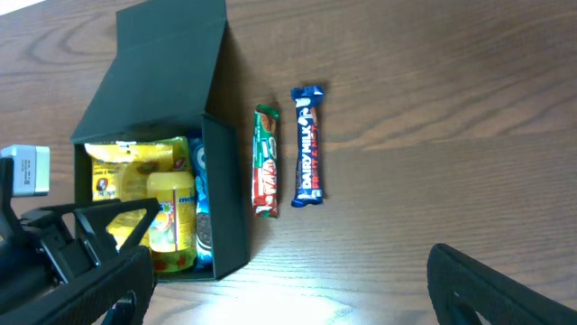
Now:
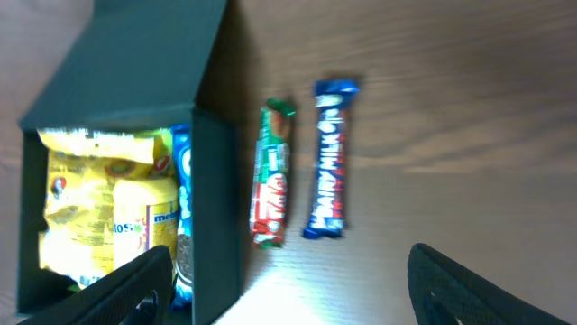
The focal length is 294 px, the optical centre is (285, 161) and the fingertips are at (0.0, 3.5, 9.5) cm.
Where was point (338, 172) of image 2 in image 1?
[313, 154]
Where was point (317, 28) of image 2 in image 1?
[292, 50]
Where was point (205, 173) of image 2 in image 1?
[215, 163]
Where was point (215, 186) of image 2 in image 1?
[223, 173]
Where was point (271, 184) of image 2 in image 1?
[265, 167]
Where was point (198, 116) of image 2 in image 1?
[208, 120]
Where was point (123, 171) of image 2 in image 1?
[151, 170]
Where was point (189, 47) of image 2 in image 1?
[197, 71]
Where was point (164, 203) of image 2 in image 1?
[185, 189]
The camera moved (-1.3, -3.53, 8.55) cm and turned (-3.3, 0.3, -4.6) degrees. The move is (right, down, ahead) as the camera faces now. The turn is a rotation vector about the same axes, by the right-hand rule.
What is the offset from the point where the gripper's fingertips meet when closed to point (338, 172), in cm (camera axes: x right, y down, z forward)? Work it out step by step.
Match in image 1: (313, 154)
Lens distortion: small
With the camera's turn undone = (313, 154) rotated by (3.3, -0.3, 4.6) degrees = (313, 139)
Disparity in y = 139 − 172 = -33 px
Pixels from centre = 139 − 161 = -22 px
Depth = (focal length × move down − pixels from centre × move ahead) / disparity = (294 × (-3.53) − (-22) × 8.55) / (-33) = (-1037.82 − (-188.1)) / (-33) = -849.72 / (-33) = 25.7 cm
Right of the camera = (x − centre x) × depth / focal length = (338 − 285) × 25.7 / 294 = 4.6 cm
Down from the camera = (y − centre y) × depth / focal length = (172 − 161) × 25.7 / 294 = 1.0 cm
From the fingertips = (right, down, depth) − fingertips = (4.6, 1.0, 25.7) − (0.0, 3.5, 9.5) = (4.6, -2.5, 16.2) cm
Between the fingers? no
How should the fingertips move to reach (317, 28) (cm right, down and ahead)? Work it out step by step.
Match in image 1: (292, 50)
Lens distortion: small
With the camera's turn undone = (292, 50) rotated by (3.3, -0.3, 4.6) degrees = (300, 31)
Disparity in x = 300 − 317 = -17 px
Pixels from centre = 300 − 285 = 15 px
Depth = (focal length × move right − pixels from centre × move ahead) / disparity = (294 × (-1.3) − 15 × 8.55) / (-17) = (-382.2 − 128.25) / (-17) = -510.45 / (-17) = 30.0 cm
Right of the camera = (x − centre x) × depth / focal length = (317 − 285) × 30.0 / 294 = 3.3 cm
Down from the camera = (y − centre y) × depth / focal length = (28 − 161) × 30.0 / 294 = -13.6 cm
From the fingertips = (right, down, depth) − fingertips = (3.3, -13.6, 30.0) − (0.0, 3.5, 9.5) = (3.3, -17.1, 20.5) cm
Between the fingers? no
